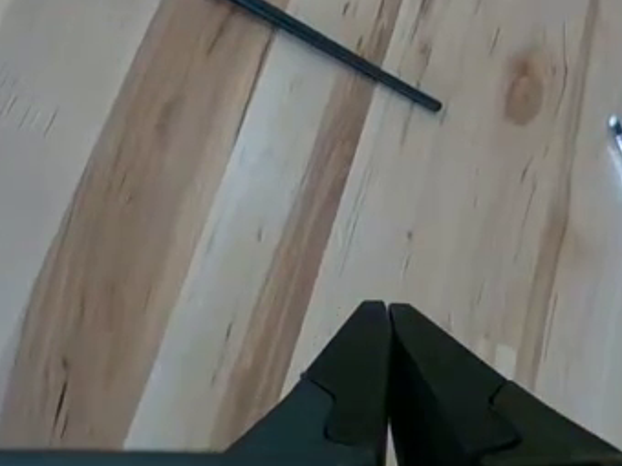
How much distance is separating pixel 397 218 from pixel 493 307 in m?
0.05

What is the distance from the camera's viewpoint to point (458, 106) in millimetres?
246

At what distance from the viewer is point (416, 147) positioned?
23.7cm

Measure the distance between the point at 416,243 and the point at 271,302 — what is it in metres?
0.06

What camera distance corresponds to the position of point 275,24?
0.23m

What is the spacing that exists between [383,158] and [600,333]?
0.388 ft

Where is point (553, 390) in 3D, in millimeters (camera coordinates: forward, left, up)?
(232, -97, -63)

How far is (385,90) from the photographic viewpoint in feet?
0.78

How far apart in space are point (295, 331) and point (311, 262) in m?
0.03

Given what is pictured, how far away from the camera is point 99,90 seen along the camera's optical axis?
0.21 meters

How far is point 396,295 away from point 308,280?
34mm

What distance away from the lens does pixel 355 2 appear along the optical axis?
9.54 inches

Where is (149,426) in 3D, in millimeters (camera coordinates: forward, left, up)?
(193, 52, -62)

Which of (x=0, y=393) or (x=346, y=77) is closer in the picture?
(x=0, y=393)

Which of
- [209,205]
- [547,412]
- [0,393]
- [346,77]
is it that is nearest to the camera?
[547,412]

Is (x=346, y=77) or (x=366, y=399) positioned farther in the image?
(x=346, y=77)

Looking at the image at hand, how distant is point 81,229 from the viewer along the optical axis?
0.20m

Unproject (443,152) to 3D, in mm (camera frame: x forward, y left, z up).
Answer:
(239, -54, 33)

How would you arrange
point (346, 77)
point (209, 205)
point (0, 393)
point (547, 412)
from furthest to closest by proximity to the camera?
1. point (346, 77)
2. point (209, 205)
3. point (0, 393)
4. point (547, 412)

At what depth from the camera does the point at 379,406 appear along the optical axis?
67 mm

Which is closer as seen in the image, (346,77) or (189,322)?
(189,322)

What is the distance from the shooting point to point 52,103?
0.670 ft

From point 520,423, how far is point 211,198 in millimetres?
163
